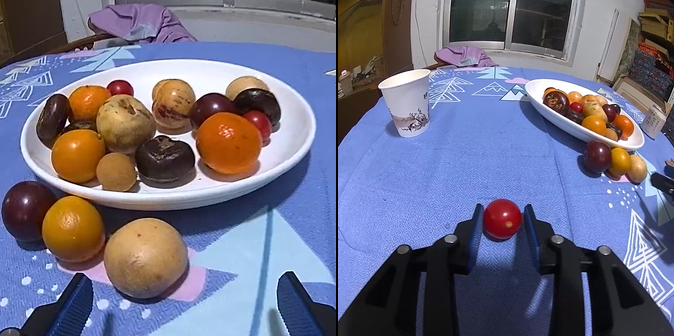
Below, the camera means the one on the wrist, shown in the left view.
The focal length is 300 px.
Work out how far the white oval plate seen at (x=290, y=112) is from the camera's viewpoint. I'd say 25.7 cm.
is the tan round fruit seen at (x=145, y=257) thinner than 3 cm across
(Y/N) N
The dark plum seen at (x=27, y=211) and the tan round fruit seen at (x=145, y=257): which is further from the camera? The farther one is the dark plum.
